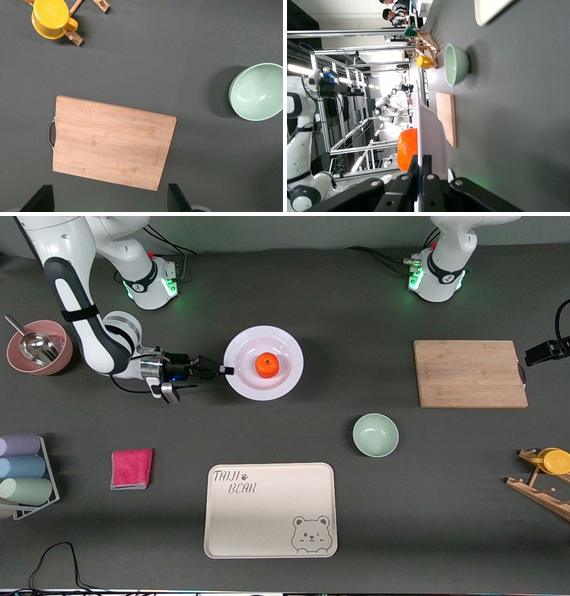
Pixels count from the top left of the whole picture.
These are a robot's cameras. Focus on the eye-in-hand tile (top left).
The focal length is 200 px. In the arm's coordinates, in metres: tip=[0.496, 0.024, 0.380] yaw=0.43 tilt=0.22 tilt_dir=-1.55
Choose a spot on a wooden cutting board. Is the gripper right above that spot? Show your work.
Wooden cutting board: pixel (112, 151)
Where the gripper would land: (131, 105)
Offset right in the picture ~ -0.058 m
Offset up in the picture ~ -0.133 m
Picture right, in the arm's axes = (cos(yaw), sin(yaw)) = (cos(0.43), sin(0.43)) = (0.909, 0.417)
Picture up, in the arm's axes = (-sin(yaw), cos(yaw)) = (-0.417, 0.909)
Move = offset right * picture right + offset up * picture up = -0.058 * (0.909, 0.417) + (-0.133) * (-0.417, 0.909) = (0.003, -0.145) m
New position = tip + move = (0.496, 0.024) + (0.003, -0.145) = (0.499, -0.121) m
Length of the move = sqrt(0.003**2 + (-0.145)**2) = 0.145 m
Lined up (within 0.02 m)? 0.145 >= 0.02, so no
